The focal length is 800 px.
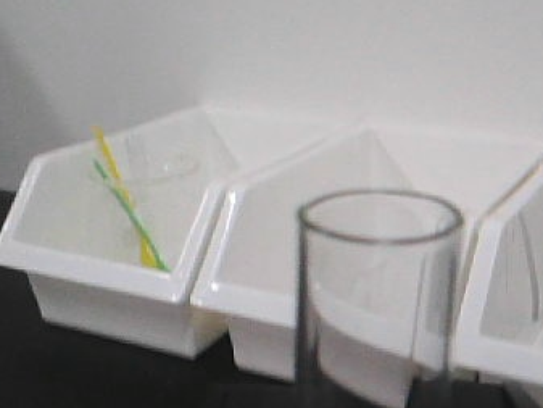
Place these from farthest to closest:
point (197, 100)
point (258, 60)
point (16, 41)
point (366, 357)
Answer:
point (16, 41), point (197, 100), point (258, 60), point (366, 357)

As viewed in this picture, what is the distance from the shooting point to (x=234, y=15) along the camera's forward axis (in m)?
0.668

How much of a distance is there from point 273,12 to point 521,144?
0.741 ft

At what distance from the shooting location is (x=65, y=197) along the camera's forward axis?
57.1cm

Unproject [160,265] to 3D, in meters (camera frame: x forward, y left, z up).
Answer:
(0.589, 0.080, -0.045)

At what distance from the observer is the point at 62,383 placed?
0.496 m

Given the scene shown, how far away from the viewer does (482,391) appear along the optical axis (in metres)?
0.103

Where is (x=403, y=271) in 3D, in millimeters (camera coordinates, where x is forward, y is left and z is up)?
(99, -17, -9)

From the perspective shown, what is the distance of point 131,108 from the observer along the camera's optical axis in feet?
2.485

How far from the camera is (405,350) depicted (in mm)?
95

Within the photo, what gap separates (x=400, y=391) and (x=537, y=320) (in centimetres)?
43.5

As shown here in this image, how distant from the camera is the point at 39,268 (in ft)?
1.730

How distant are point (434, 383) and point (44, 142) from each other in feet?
2.555

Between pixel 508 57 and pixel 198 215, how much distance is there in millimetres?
250

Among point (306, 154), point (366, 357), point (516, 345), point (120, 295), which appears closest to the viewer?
point (366, 357)

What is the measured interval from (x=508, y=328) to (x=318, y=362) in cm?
36.6

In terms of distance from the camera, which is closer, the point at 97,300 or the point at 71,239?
the point at 97,300

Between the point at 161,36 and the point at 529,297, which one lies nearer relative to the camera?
the point at 529,297

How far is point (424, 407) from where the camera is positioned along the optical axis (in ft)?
0.305

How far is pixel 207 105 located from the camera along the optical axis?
0.711 meters

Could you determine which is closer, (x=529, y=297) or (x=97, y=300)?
(x=529, y=297)

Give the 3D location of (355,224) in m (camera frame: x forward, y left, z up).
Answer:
(0.105, -0.011, -0.003)

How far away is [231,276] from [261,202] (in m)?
0.053
